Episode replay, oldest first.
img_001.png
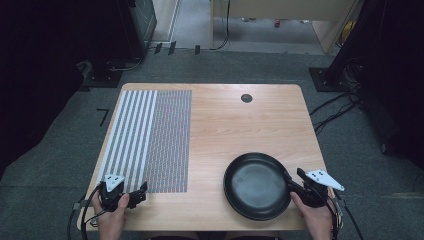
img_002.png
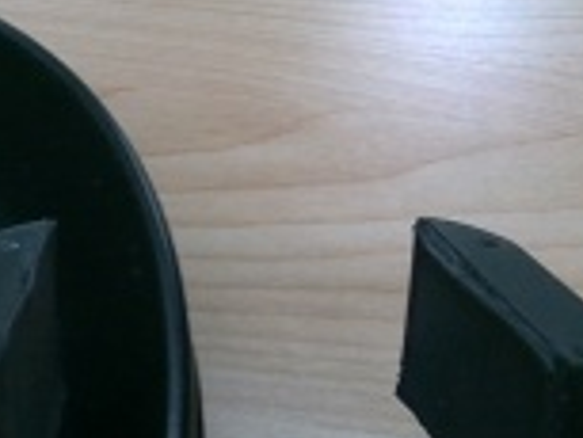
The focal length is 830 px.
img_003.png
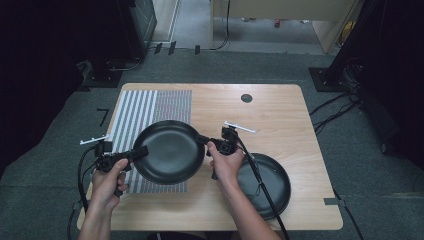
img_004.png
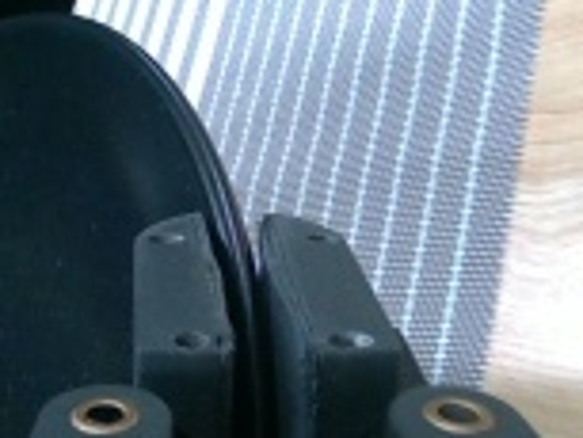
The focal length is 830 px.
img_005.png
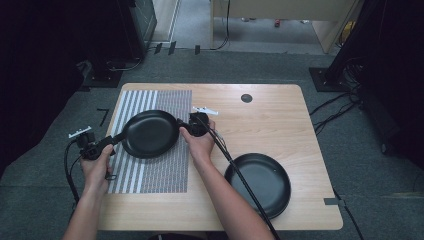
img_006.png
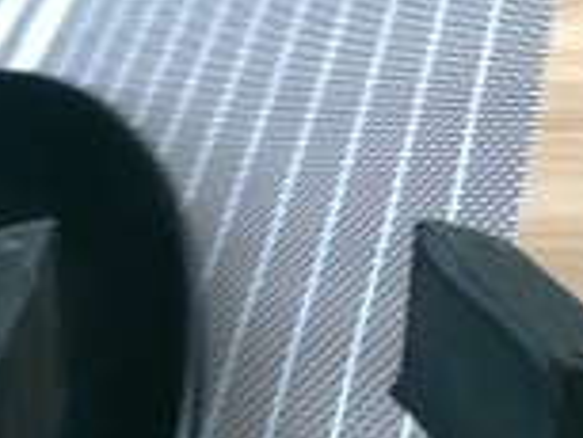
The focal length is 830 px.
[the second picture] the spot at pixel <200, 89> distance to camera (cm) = 21.6
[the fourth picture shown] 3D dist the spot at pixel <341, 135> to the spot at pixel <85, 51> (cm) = 11.8
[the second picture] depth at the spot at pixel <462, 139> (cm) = 20.8
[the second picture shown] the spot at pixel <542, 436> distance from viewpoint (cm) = 7.6
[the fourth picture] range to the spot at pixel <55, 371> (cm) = 16.3
